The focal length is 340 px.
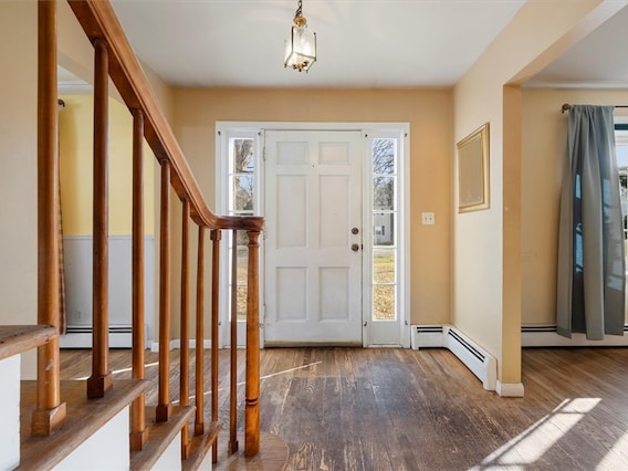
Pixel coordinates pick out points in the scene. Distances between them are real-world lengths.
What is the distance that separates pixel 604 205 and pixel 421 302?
1797mm

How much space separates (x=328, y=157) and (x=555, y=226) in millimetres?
2175

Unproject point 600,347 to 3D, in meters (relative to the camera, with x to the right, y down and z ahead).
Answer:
(2.67, 1.04, 3.05)

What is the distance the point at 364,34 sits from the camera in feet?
7.49

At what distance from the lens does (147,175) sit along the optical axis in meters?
3.14

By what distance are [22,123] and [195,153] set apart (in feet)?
5.18

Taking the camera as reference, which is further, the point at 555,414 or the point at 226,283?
the point at 226,283

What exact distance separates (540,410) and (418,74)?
8.55 feet

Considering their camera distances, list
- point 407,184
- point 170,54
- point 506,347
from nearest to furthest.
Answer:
point 506,347 < point 170,54 < point 407,184

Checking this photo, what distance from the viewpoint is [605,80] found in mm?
2880

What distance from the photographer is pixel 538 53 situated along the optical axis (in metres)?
1.86

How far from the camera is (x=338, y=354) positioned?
3.02 metres

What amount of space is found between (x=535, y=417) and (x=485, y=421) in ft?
1.03

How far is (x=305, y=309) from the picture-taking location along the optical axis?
10.5 feet

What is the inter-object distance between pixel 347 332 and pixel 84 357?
230cm

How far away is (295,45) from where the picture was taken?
1.71 metres

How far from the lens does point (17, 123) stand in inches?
64.5

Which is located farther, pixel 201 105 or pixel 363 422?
pixel 201 105

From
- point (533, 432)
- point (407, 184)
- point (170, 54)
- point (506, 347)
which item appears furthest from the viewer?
point (407, 184)

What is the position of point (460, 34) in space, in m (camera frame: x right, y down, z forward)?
(1.00, -1.36, 2.28)

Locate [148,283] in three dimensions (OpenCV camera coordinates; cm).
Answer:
(-150, 44, 318)

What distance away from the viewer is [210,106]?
10.5 ft
